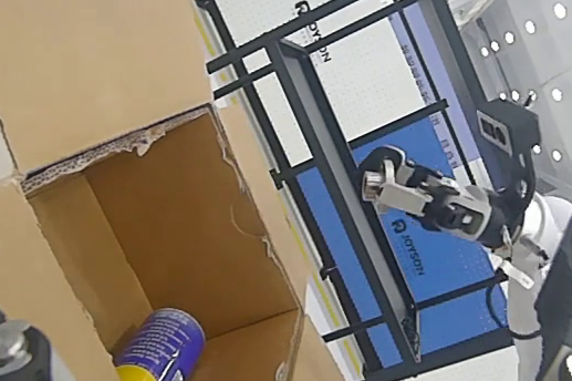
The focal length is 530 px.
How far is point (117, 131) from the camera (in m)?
0.290
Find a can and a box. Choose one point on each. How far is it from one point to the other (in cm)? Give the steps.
Can: pixel (154, 367), depth ≈ 42.0 cm
Box: pixel (139, 199), depth ≈ 53.7 cm
Offset in the image plane ≈ 14.1 cm
Depth offset = 53.7 - 42.0 = 11.7 cm
Total distance = √(offset in the image plane² + depth offset²) = √(14.1² + 11.7²) = 18.3 cm
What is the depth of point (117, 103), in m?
0.297
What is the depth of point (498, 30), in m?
6.504
